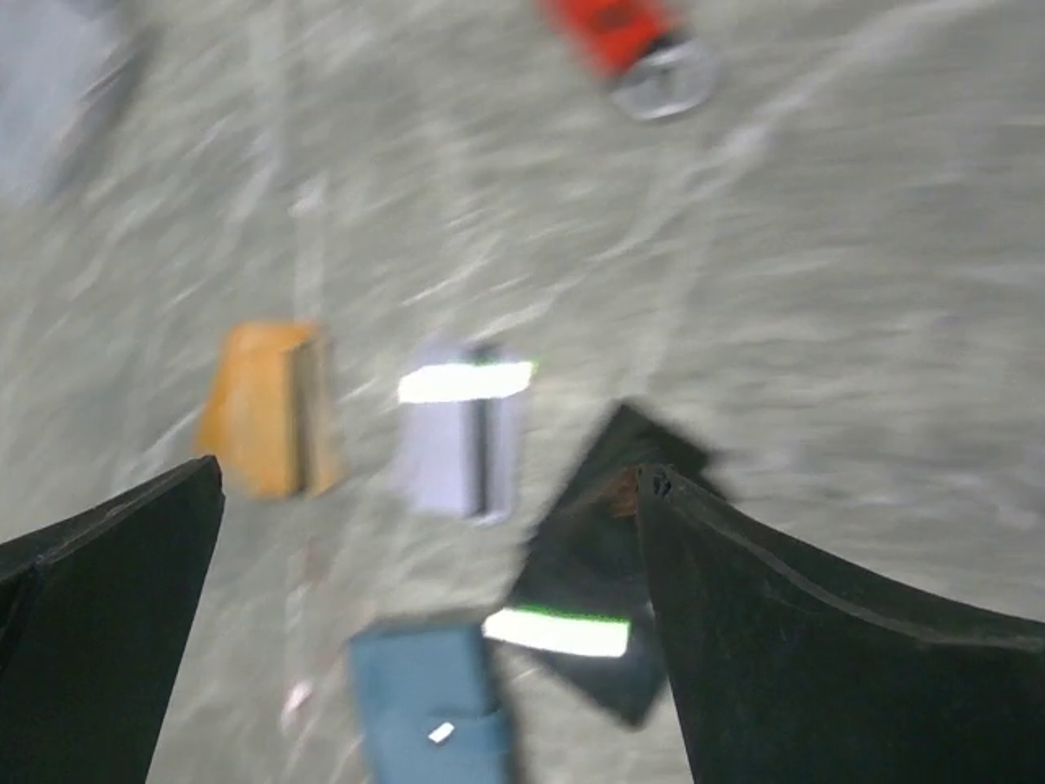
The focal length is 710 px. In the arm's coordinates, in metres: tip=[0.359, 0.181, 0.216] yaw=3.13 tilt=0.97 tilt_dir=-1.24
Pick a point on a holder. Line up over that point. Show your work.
Holder: pixel (433, 703)
Going straight down, the gripper lands at: (630, 437)
Offset right in the picture ≈ -0.096 m
Offset up in the picture ≈ -0.137 m
Picture right, in the arm's axes = (cos(yaw), sin(yaw)) = (cos(3.13), sin(3.13)) = (-1.000, 0.012)
Picture up, in the arm's axes = (-sin(yaw), cos(yaw)) = (-0.012, -1.000)
Move = offset right × picture right + offset up × picture up = -0.096 × (-1.000, 0.012) + (-0.137) × (-0.012, -1.000) = (0.098, 0.136) m
Target = tip + move = (0.359, 0.181) + (0.098, 0.136) = (0.457, 0.317) m
Distance to move = √(0.098² + 0.136²) = 0.168 m
Lined up before moving (within 0.02 m)? 0.168 ≥ 0.02, so no
